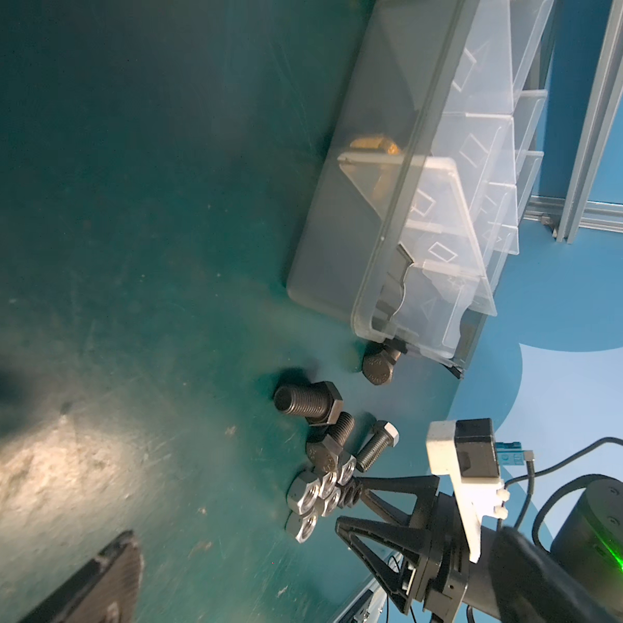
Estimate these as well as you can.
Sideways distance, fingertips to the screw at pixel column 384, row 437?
Right: 62 mm

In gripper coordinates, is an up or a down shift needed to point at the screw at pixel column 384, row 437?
Down

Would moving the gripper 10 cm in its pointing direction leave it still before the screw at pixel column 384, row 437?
Yes

